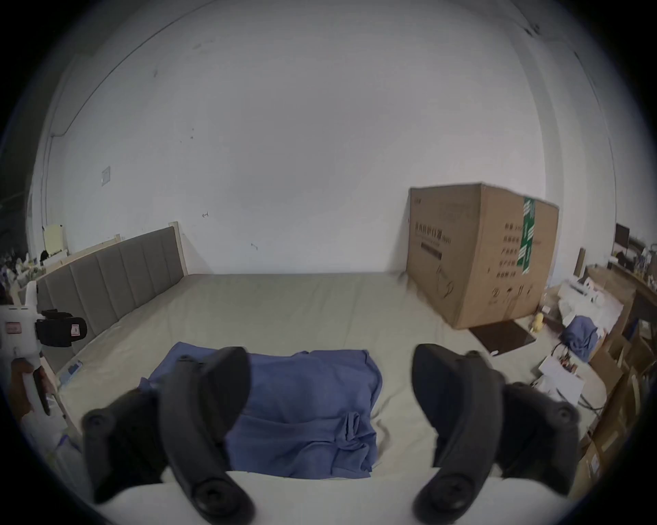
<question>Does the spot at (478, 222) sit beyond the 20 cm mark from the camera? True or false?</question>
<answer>True.</answer>
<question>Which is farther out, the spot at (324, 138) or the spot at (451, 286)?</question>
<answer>The spot at (324, 138).</answer>
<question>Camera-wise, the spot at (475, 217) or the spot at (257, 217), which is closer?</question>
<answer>The spot at (475, 217).</answer>
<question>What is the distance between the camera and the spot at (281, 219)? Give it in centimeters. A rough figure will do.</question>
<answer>107 cm.</answer>
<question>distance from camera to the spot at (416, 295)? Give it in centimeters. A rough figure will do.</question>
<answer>83 cm.</answer>
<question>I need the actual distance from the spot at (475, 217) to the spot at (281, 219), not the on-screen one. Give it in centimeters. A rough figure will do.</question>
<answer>94 cm.</answer>
